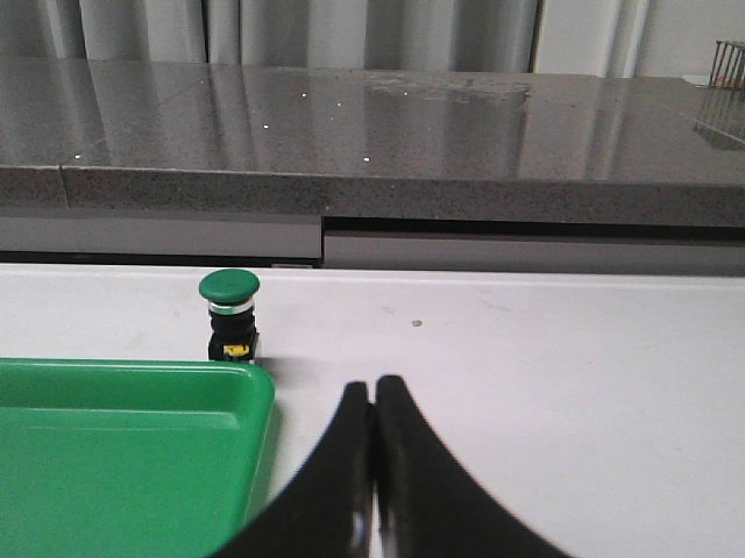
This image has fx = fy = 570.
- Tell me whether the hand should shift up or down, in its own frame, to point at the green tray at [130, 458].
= down
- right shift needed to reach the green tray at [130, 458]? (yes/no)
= No
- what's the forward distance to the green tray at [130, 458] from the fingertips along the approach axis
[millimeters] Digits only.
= 179
